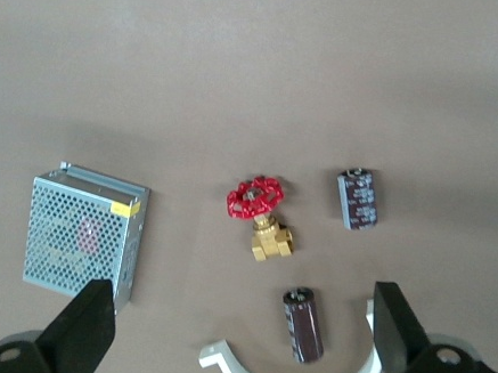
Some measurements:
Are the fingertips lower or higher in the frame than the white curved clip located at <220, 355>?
higher
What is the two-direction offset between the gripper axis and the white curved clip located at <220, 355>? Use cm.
left 4.0 cm; down 17.2 cm
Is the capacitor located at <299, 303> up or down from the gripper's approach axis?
down
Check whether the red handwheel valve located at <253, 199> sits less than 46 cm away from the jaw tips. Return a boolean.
true
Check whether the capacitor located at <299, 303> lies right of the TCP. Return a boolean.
true
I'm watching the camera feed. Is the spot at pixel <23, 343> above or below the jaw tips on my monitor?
below
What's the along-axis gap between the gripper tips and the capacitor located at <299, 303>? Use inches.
9.1 in
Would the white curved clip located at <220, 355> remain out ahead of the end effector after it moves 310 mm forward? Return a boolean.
false
